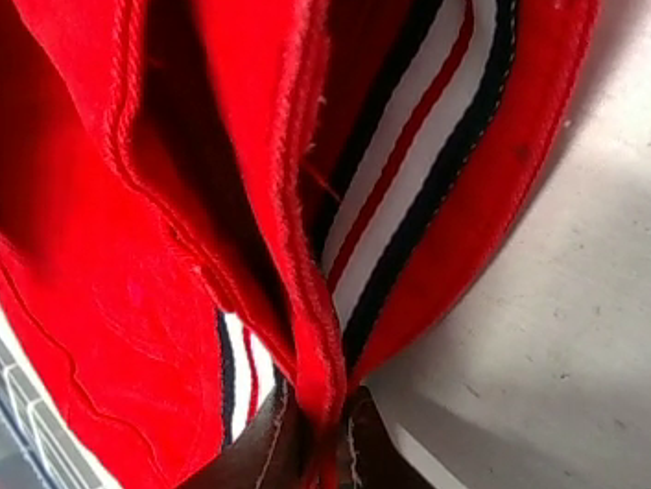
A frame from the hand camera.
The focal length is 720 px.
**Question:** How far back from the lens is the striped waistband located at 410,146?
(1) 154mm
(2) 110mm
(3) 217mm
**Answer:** 2

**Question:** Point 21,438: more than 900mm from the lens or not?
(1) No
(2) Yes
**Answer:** 1

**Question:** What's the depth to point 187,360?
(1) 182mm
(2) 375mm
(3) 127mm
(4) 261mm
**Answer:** 1

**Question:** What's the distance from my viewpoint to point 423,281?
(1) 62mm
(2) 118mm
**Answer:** 2

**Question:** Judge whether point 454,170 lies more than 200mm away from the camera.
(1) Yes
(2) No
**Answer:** 2

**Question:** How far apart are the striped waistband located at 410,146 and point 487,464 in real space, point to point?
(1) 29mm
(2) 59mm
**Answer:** 2

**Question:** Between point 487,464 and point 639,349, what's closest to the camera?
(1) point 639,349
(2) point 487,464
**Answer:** 1

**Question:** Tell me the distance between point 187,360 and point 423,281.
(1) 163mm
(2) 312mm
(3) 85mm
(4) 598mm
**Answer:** 3

